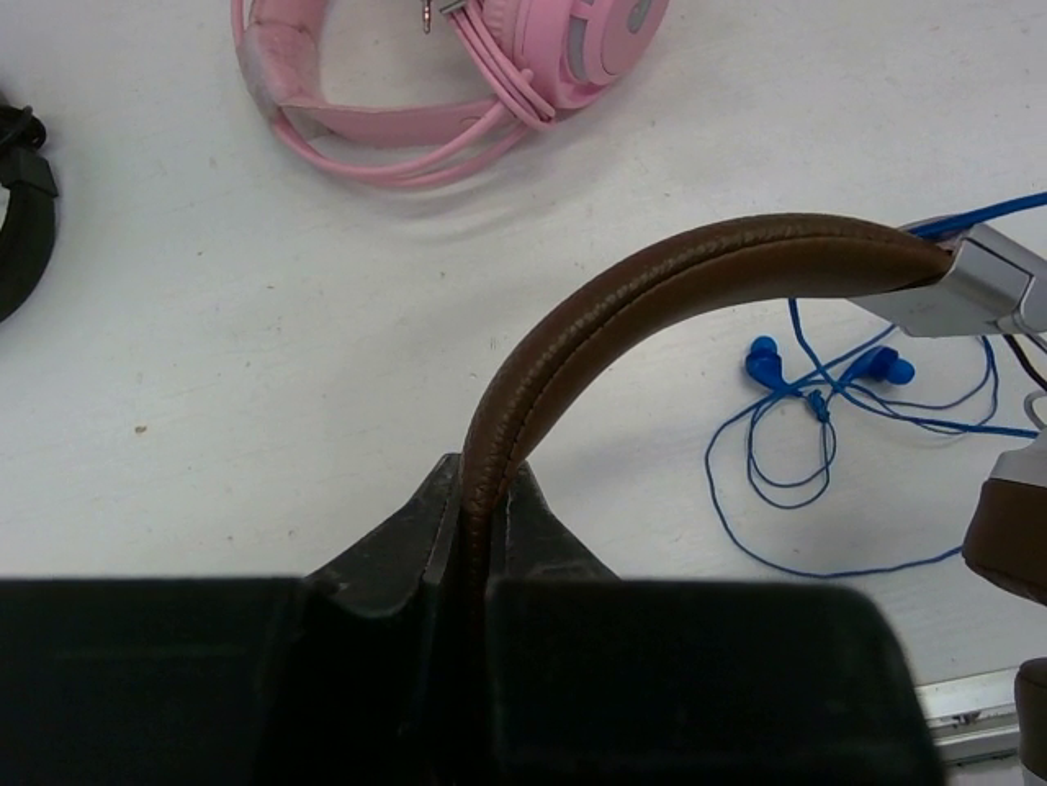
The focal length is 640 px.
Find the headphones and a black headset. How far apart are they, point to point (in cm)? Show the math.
Headphones: at (547, 56), depth ≈ 26.4 cm
Black headset: at (26, 233), depth ≈ 34.3 cm
Gap across the image ≈ 28.1 cm
Depth gap = 34.3 - 26.4 = 7.9 cm
Total distance = sqrt(gap across the image^2 + depth gap^2) = sqrt(28.1^2 + 7.9^2) = 29.2 cm
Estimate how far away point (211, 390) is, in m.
0.34
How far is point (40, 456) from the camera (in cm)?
35.5
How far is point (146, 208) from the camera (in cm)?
35.9
